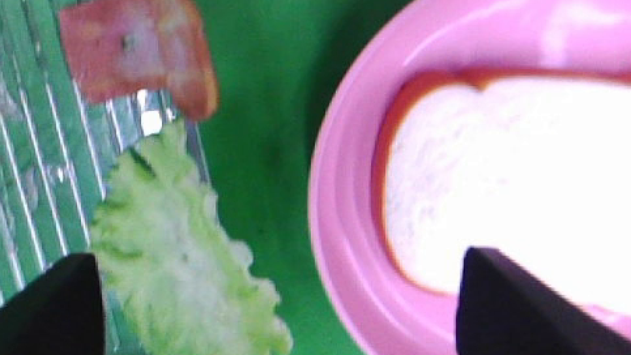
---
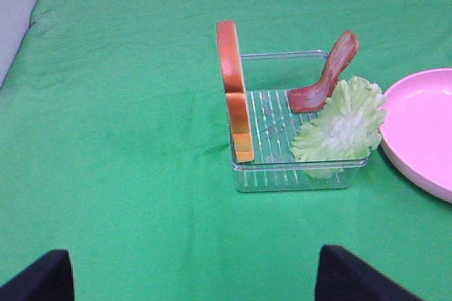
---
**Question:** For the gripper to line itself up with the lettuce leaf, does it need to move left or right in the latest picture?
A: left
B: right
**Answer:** B

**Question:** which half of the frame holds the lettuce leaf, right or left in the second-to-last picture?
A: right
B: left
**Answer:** B

